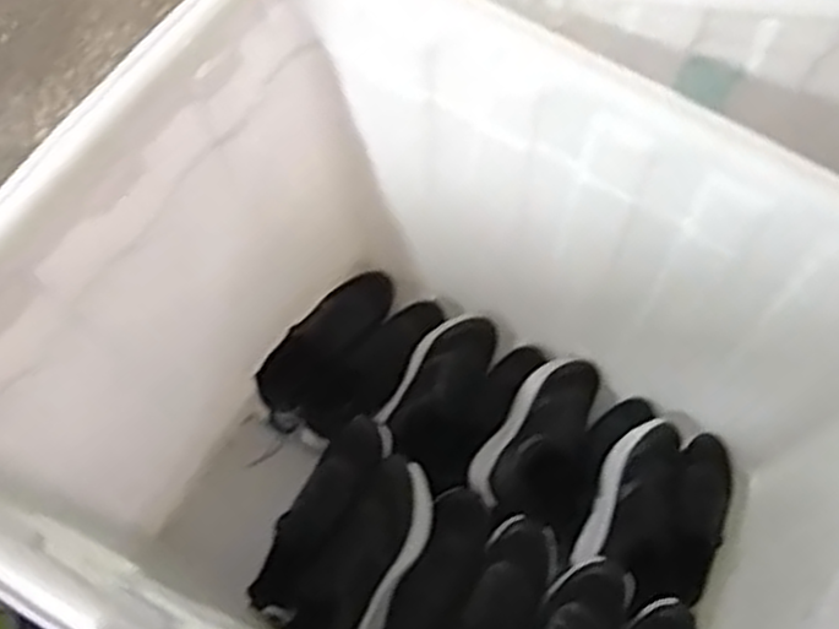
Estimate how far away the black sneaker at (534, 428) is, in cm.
140.5
